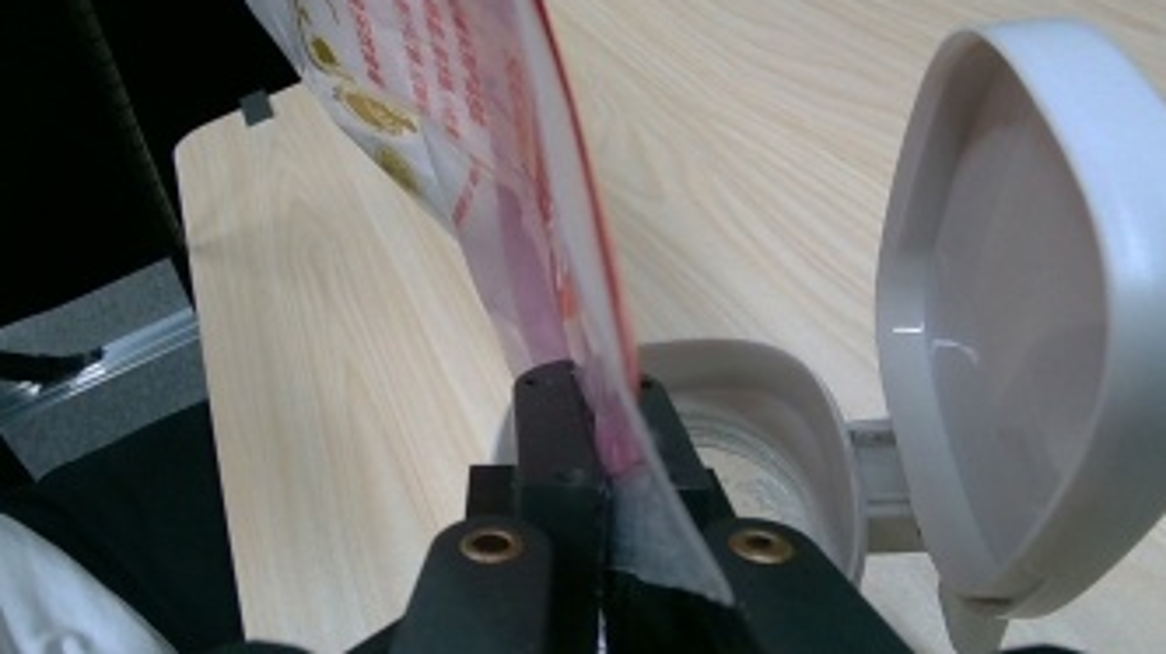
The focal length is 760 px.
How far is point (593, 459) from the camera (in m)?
0.09
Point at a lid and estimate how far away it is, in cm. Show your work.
Location: (1062, 267)
Endpoints: (1062, 22), (1062, 603)
Span in the image = 603 - 22 = 581 px
Real span: about 7.5 cm
Depth = focal length * real span / span in the image = 760 * 7.5 / 581 = 9.8 cm
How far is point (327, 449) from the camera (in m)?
0.32
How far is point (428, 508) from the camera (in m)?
0.29
